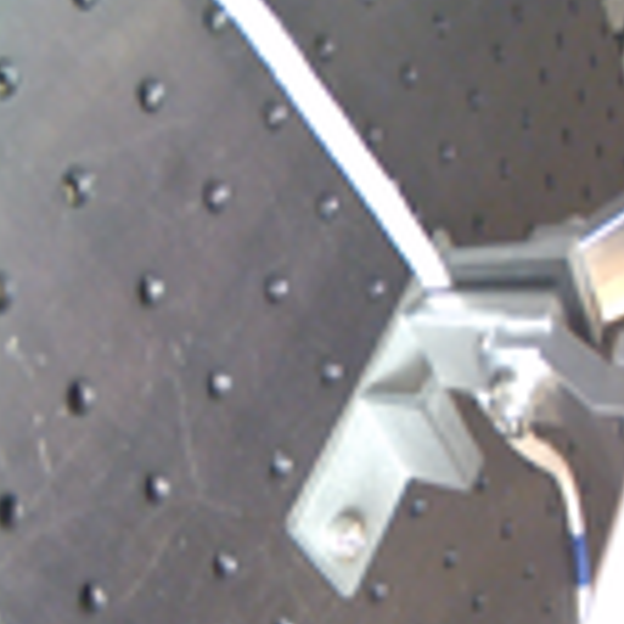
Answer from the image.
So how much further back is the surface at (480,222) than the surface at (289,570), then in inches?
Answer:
2.1
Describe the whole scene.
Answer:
A dark, scuffed surface covered with a regular grid of small holes fills most of the view. A grey bracket-like part with a round fastener near its lower end sits right of center, with a thick white cable running up and left from it. A thinner whitish cable with a blue band hangs at the lower right.
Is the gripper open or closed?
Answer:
Can't tell from this view.
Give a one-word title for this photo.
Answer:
Bracket
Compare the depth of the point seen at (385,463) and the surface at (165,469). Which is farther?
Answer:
point seen at (385,463)
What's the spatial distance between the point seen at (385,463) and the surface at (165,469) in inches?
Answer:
2.7
